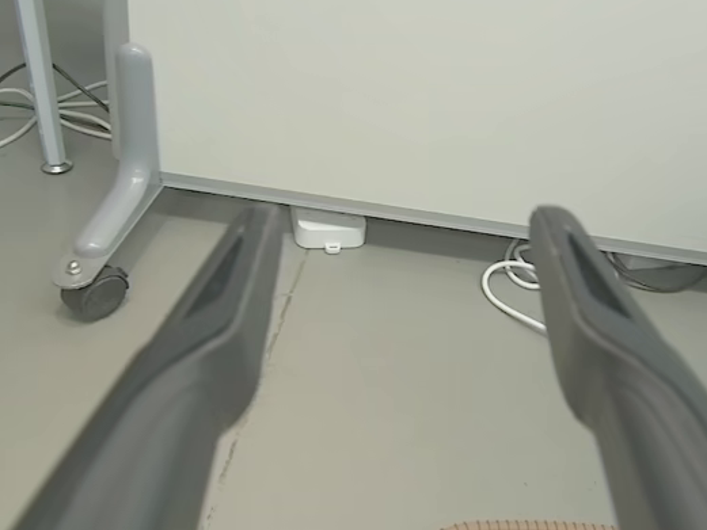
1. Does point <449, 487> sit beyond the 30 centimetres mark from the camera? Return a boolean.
True
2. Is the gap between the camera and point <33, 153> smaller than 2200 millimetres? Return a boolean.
True
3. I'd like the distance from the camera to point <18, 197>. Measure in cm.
It's 92.0 centimetres away.
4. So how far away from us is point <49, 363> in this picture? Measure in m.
I'd estimate 0.713 metres.
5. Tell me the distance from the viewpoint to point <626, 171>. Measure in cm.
Looks like 76.5 centimetres.
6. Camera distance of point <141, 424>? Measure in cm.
It's 7.6 centimetres away.
